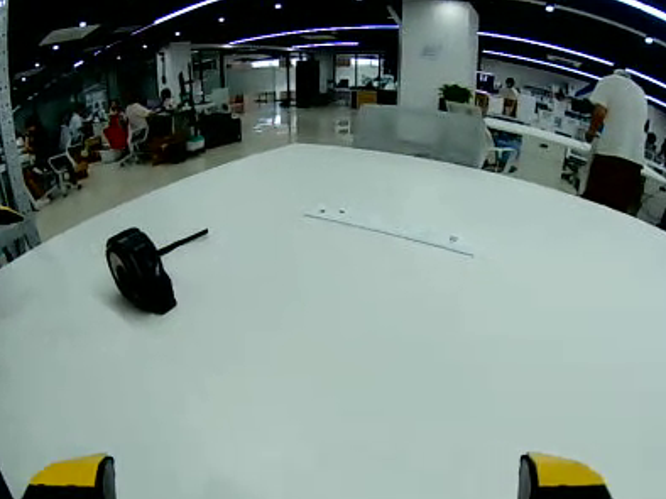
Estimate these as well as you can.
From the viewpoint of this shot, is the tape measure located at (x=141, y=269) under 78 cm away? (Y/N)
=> Y.
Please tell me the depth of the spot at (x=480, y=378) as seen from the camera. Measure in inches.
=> 11.5 in or so.
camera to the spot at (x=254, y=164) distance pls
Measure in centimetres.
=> Approximately 100.3 cm.
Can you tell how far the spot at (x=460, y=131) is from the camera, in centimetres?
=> About 106.7 cm from the camera.
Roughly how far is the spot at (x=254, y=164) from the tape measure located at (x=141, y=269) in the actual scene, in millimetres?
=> Straight line: 701 mm.
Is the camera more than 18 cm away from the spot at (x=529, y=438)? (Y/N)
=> Y.
